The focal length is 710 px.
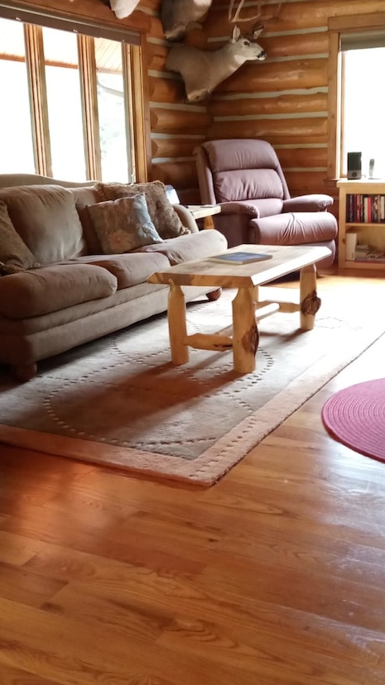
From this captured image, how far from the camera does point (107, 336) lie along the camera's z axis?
4.31 m

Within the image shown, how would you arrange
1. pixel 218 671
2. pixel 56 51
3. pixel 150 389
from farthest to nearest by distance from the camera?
pixel 56 51 → pixel 150 389 → pixel 218 671

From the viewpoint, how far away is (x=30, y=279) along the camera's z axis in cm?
341

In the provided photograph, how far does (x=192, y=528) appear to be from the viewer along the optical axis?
211 cm

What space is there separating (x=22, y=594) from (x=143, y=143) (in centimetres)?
500

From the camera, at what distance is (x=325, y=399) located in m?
3.07

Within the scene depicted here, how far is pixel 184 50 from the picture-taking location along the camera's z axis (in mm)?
6505

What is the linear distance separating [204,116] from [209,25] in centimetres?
87

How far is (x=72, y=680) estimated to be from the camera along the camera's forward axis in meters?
1.55

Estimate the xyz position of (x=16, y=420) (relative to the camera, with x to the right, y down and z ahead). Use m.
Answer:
(-0.73, 0.32, 2.99)

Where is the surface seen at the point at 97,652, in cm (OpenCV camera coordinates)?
(-21, 69, 163)

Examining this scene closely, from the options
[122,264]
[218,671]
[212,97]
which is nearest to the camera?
[218,671]

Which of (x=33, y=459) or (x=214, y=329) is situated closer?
(x=33, y=459)

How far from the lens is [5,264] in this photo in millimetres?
3662

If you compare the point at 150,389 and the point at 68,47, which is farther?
the point at 68,47

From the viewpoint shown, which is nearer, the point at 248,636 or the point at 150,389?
the point at 248,636

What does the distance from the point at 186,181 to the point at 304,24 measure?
1838 mm

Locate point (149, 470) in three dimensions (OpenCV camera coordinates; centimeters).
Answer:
(-15, 44, 247)

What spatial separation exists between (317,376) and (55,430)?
4.10ft

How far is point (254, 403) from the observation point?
306cm

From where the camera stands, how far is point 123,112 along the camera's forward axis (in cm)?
618

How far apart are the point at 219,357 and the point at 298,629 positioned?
221 cm

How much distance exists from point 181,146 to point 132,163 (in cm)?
74
